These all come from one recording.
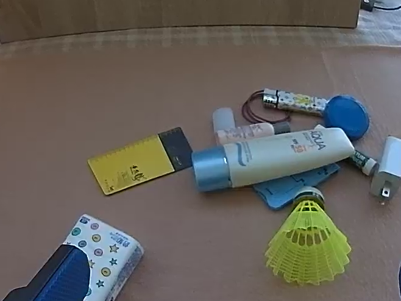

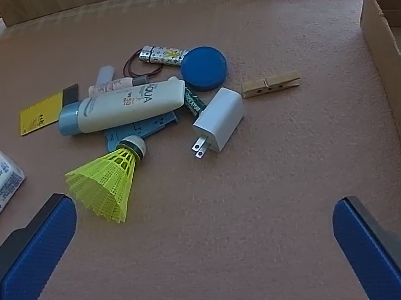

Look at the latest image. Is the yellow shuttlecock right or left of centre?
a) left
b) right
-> a) left
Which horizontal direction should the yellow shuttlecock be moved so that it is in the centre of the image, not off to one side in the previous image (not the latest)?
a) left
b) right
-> a) left
